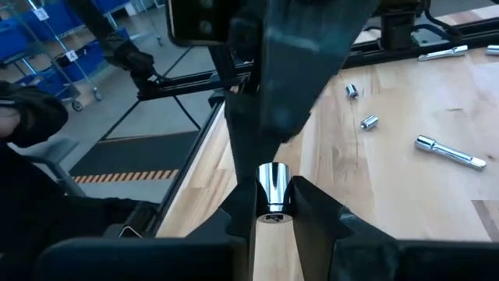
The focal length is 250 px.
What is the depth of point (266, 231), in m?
0.292
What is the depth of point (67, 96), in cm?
294.2
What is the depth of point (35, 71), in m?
2.825
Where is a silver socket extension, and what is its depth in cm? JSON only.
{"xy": [425, 143], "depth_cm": 30.7}
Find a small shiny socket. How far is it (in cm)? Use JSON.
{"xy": [273, 172], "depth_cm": 9.9}
